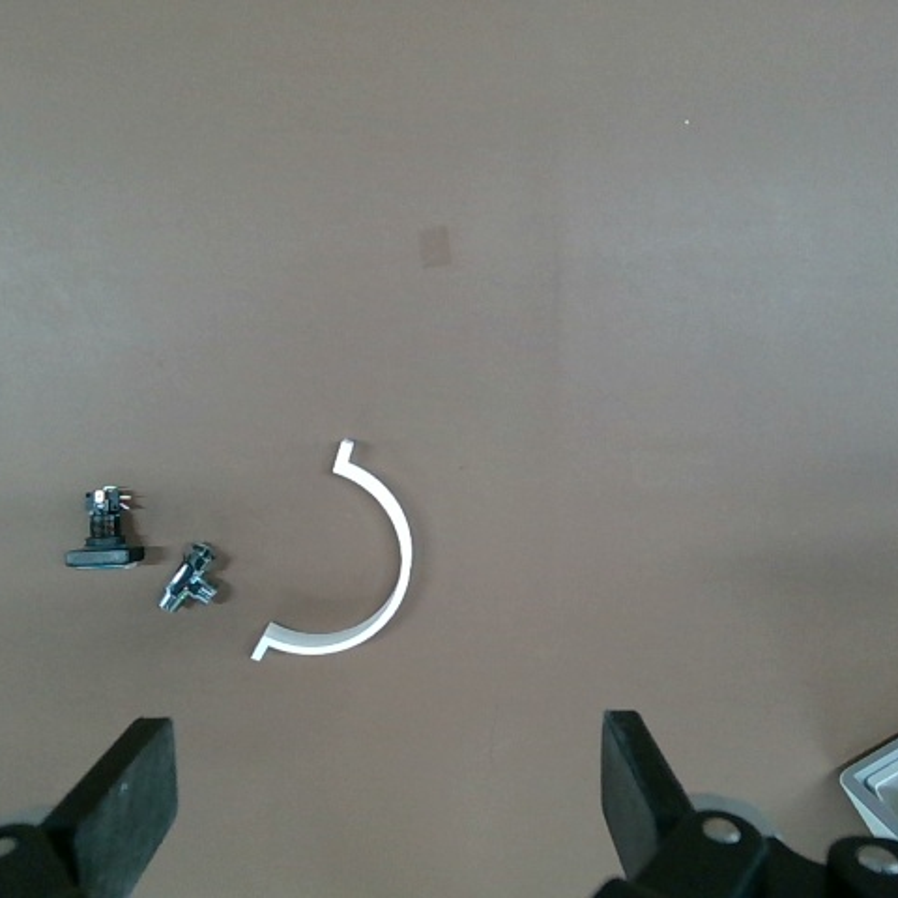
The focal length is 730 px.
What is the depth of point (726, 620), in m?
0.60
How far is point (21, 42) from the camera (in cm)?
54.2
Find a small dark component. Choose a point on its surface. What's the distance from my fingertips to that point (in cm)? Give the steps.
Where the fingertips would meet: pixel (392, 731), depth ≈ 16.4 cm
Small dark component: pixel (105, 550), depth ≈ 57.5 cm
Forward = object depth − fingertip depth = 57.5 − 16.4 = 41.1 cm
Right of the fingertips ≈ -25.4 cm
Down from the fingertips ≈ 1.3 cm
Straight-line distance = √(forward² + right² + down²) = √(41.1² + (-25.4)² + 1.3²) = 48.3 cm
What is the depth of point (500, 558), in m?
0.60
